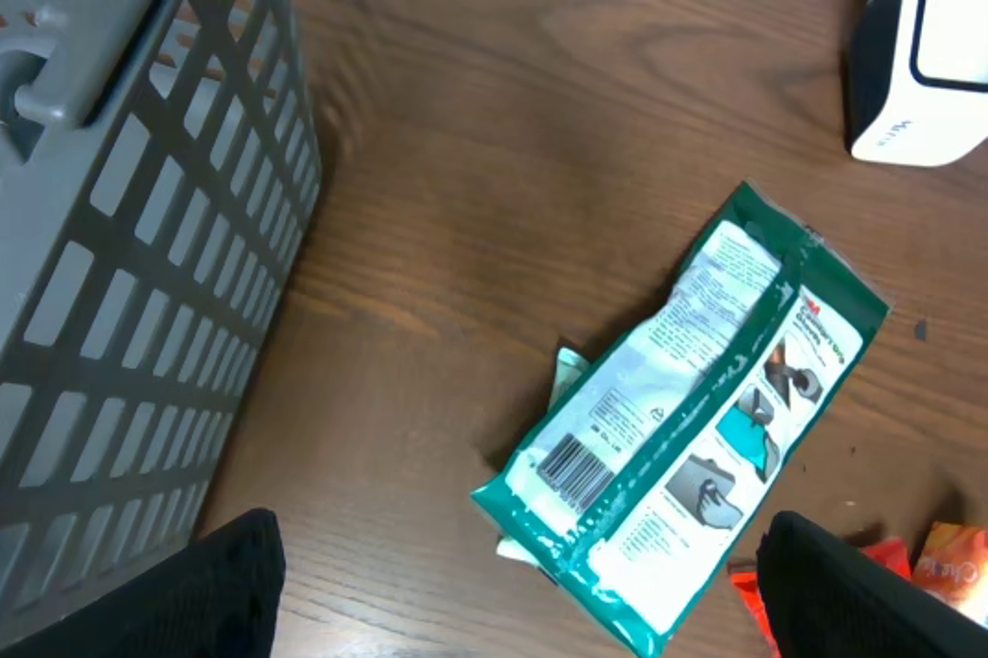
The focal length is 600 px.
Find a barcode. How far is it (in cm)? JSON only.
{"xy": [572, 469], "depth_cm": 33.8}
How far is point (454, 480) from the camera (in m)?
0.37
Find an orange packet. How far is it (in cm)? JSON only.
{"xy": [974, 563], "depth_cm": 35.0}
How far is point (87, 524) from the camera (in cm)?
19.1
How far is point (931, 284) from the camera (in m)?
0.44
